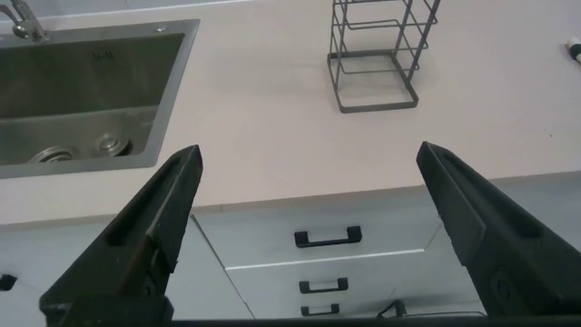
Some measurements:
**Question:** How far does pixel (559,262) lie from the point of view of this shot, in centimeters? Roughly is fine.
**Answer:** 7 cm

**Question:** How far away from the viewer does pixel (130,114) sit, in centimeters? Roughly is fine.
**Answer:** 80 cm

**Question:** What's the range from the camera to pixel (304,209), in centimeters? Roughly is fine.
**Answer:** 42 cm

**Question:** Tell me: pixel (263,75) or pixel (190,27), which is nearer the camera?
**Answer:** pixel (263,75)

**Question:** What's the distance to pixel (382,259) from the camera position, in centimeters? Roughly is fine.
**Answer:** 60 cm

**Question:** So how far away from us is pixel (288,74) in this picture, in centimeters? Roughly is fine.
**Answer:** 55 cm

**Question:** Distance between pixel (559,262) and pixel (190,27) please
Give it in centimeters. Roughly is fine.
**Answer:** 77 cm

